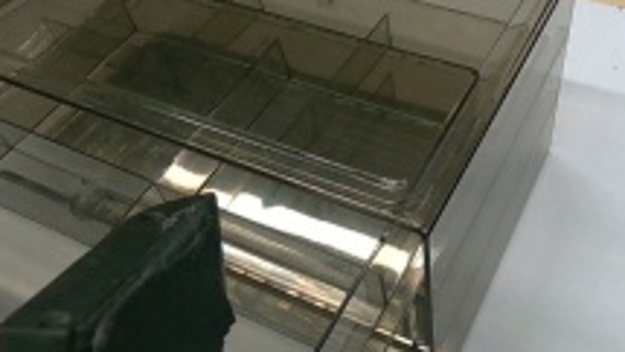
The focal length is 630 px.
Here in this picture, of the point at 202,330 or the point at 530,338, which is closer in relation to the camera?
the point at 202,330

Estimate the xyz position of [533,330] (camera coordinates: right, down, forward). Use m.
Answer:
(0.084, 0.059, 0.231)

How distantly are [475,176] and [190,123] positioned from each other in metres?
0.079

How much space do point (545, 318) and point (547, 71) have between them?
0.095m

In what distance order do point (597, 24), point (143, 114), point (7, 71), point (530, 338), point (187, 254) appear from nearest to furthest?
point (187, 254)
point (143, 114)
point (7, 71)
point (530, 338)
point (597, 24)

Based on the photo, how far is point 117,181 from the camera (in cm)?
21.8

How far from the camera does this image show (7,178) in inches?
11.00

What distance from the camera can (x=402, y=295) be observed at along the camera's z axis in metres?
0.157

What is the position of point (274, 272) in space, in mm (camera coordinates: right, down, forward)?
(-11, 31, 209)

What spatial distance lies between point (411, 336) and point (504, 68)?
8.6cm

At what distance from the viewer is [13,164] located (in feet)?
0.856

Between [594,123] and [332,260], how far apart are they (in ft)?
0.589

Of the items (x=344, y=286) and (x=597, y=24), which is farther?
(x=597, y=24)

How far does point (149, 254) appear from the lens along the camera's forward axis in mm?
78

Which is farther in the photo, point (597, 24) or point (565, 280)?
point (597, 24)

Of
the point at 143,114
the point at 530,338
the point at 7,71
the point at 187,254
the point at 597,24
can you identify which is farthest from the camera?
the point at 597,24

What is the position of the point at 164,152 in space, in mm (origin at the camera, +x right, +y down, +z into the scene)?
(-42, -7, 196)

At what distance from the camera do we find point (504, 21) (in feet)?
0.788

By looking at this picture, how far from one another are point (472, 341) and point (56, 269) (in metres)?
0.178

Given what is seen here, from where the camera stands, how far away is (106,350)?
2.60 inches

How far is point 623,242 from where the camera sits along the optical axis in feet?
0.811

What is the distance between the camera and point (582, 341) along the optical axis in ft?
0.736

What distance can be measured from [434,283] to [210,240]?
9.0 cm
